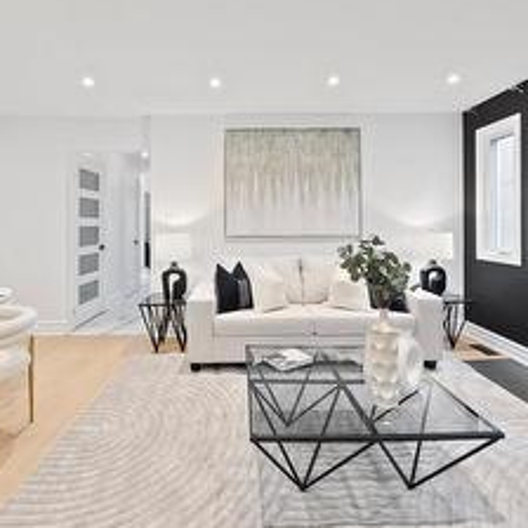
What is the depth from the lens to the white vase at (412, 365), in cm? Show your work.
Edge pixels: (408, 334), (408, 395)
Real span parallel to the image plane ≈ 32.2 cm
Apparent span = 395 - 334 = 61 px
Focal length ≈ 510 px
Distance = focal length * real span / apparent span = 510 * 32.2 / 61 = 269.2 cm
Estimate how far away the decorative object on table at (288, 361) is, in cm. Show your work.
Edge pixels: (262, 362), (314, 357)
Real span parallel to the image plane ≈ 32.5 cm
Apparent span = sqrt((314 - 262)^2 + (362 - 357)^2) = 52 px
Distance = focal length * real span / apparent span = 510 * 32.5 / 52 = 318.8 cm
